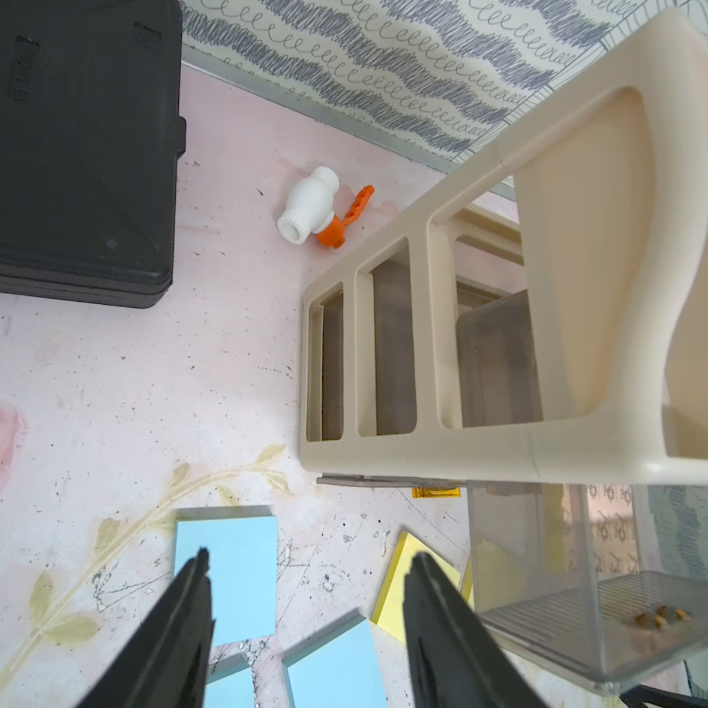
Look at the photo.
You point straight at the black case at (3, 181) after moving 17.2 cm to the left and 6.5 cm up.
Lining up the fingers on the white valve at (307, 216) means moving them 0.2 cm to the left and 2.3 cm up.
The fingertips would draw even with the white valve at (307, 216) after a forward move of 32.3 cm.
